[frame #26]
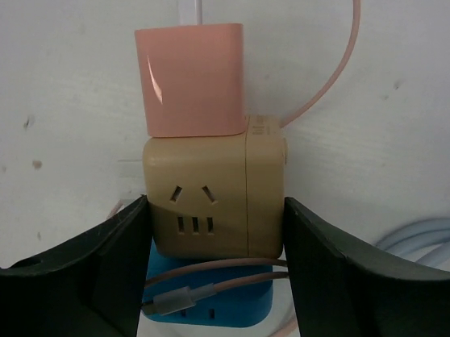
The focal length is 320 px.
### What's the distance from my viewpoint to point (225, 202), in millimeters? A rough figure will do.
Approx. 127 mm

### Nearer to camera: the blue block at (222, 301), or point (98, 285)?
Point (98, 285)

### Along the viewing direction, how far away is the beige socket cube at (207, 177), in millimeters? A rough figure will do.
Approx. 125 mm

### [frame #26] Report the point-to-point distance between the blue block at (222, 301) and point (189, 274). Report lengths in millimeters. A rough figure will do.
Approx. 19 mm

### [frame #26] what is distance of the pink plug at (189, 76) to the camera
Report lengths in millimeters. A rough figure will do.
Approx. 121 mm

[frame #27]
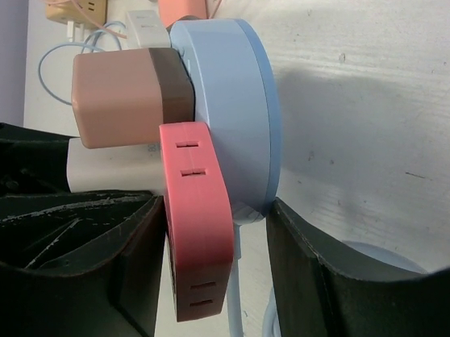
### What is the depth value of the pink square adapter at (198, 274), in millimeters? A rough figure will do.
Approx. 99 mm

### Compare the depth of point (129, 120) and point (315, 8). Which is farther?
Point (315, 8)

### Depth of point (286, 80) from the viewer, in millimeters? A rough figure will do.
Approx. 226 mm

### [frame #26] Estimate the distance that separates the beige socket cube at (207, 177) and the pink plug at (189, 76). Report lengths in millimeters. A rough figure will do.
Approx. 39 mm

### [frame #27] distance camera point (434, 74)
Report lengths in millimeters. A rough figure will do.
Approx. 166 mm

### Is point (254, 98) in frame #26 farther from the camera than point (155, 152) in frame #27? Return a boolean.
True

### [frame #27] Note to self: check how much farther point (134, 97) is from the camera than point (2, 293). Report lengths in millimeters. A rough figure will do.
Approx. 81 mm

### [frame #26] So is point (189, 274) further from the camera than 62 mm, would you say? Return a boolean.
True

